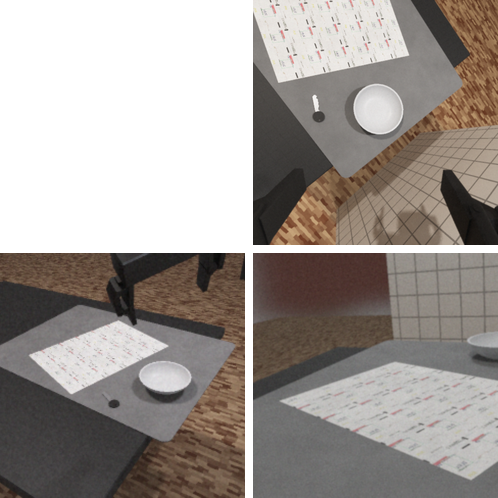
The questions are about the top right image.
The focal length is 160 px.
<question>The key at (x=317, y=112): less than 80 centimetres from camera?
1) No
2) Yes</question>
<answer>2) Yes</answer>
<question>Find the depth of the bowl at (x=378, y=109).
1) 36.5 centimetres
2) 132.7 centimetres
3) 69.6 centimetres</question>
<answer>1) 36.5 centimetres</answer>
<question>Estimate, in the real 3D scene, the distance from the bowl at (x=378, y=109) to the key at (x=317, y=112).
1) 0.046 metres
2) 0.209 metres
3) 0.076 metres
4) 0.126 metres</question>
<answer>4) 0.126 metres</answer>
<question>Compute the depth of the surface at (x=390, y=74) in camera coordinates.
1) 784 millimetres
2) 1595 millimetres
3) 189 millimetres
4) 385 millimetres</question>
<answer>4) 385 millimetres</answer>
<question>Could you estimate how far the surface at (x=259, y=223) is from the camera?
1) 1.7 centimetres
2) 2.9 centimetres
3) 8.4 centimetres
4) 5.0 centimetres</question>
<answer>3) 8.4 centimetres</answer>
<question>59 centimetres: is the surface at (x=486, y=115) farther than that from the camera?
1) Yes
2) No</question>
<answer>1) Yes</answer>
